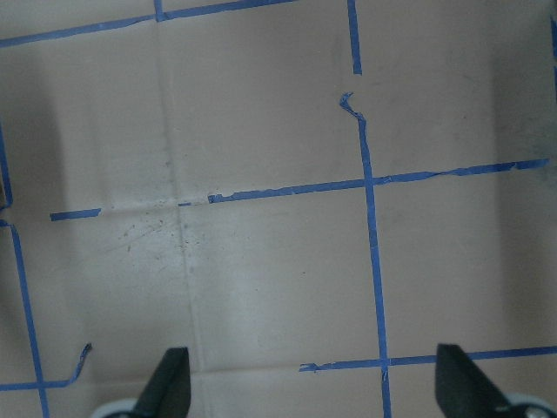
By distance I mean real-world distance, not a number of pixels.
distance from pixel (321, 383) to pixel (128, 171)? Answer: 39 centimeters.
what is distance of pixel (272, 362) to the camera Answer: 55 centimeters.
Am I right that pixel (184, 388) is closer to the camera than pixel (128, 171), or not? (Y/N) Answer: Y.
What distance is there between pixel (272, 362) and pixel (254, 167)? Answer: 26 centimeters.
What's the spatial distance between pixel (382, 174) and pixel (184, 388)? Answer: 42 centimeters.
